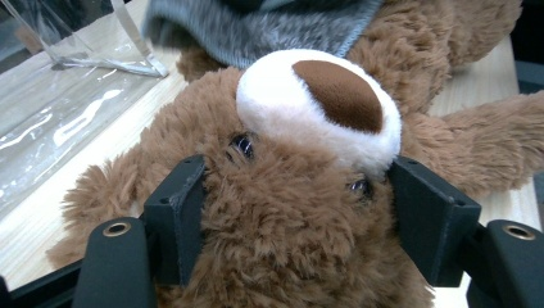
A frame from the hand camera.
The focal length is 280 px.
how far is it the surface at column 298, row 262 to the surface at column 331, row 225
Use mm. Tell me briefly.

Straight line: 14 millimetres.

What depth would a depth sensor at the camera report for the surface at column 45, row 32 (mm)? Tell me briefly.

I'd say 322 millimetres.

Distance of the surface at column 331, row 225 from the lens (mm)? Tell me briefly.

The camera is 80 millimetres from the surface at column 331, row 225.

what is distance between the surface at column 45, row 32 and the surface at column 294, row 240
Use mm. Tell me briefly.

roughly 401 millimetres

Could you check if the surface at column 157, row 78 is closer to the camera than 210 millimetres? Yes or no?

no

depth from camera for the surface at column 326, row 171
Use mm. Tell me briefly.

I'd say 85 millimetres.

Distance of the surface at column 167, row 240 from the lens (mm)? Tell me briefly.

Close to 66 millimetres.

Can you estimate how far the surface at column 157, row 78 is from the surface at column 326, row 171 (mm)? Tell me briefly.

Straight line: 293 millimetres.

